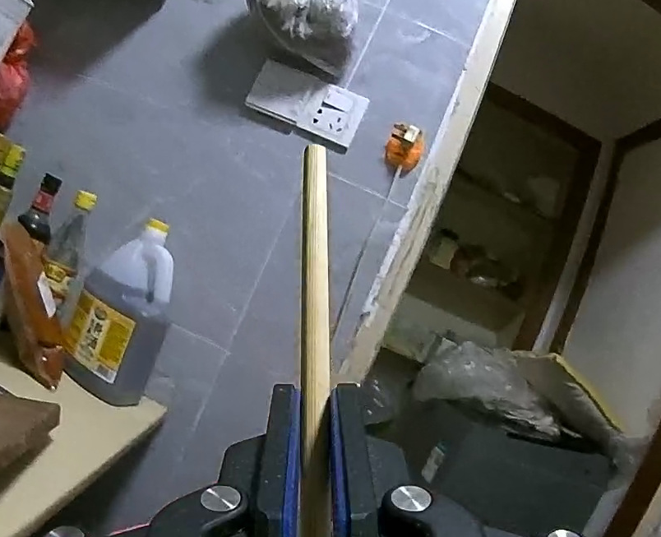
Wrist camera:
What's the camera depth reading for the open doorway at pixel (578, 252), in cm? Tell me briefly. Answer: Roughly 192.9 cm.
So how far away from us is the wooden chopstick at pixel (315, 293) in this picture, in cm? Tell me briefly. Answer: About 13.7 cm from the camera.
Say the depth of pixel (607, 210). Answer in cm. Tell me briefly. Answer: That's 184.5 cm.
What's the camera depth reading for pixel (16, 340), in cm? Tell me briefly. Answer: That's 55.1 cm.
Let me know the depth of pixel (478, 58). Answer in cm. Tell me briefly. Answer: It's about 76.1 cm away.
